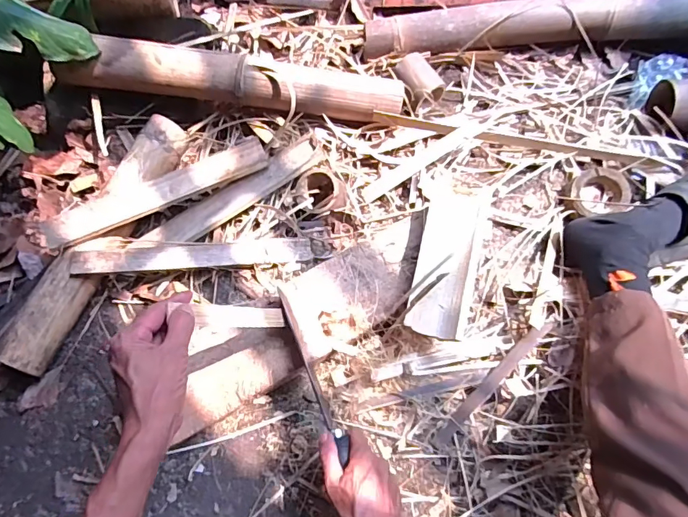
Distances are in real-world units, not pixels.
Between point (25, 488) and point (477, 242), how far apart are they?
2.353 ft

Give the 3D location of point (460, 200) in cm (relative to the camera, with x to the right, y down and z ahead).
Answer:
(16.9, -8.4, 65.4)

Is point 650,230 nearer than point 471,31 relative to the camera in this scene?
Yes

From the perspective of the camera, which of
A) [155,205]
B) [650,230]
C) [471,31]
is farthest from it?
[471,31]

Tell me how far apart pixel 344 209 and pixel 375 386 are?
279 mm

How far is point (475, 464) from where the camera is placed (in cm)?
61.1

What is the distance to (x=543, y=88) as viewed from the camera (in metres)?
0.818

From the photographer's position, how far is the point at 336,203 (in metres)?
0.719

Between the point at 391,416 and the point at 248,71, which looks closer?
the point at 391,416

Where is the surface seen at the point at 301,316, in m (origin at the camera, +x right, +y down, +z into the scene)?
(-0.060, 0.082, 0.641)

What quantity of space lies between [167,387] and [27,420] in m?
0.425

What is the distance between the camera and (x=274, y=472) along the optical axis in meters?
0.613

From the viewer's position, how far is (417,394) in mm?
625

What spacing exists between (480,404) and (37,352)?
0.626 meters

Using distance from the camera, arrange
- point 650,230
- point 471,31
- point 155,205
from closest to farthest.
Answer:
point 650,230
point 155,205
point 471,31

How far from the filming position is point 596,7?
785mm

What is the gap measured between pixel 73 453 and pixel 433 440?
511 millimetres

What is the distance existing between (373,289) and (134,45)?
530 millimetres

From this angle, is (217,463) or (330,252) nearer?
(217,463)

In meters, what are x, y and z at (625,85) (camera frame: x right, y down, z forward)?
(0.500, -0.307, 0.799)

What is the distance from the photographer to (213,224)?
73.0 centimetres

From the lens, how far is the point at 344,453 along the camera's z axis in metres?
0.525

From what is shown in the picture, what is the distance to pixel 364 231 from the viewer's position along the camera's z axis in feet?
2.310
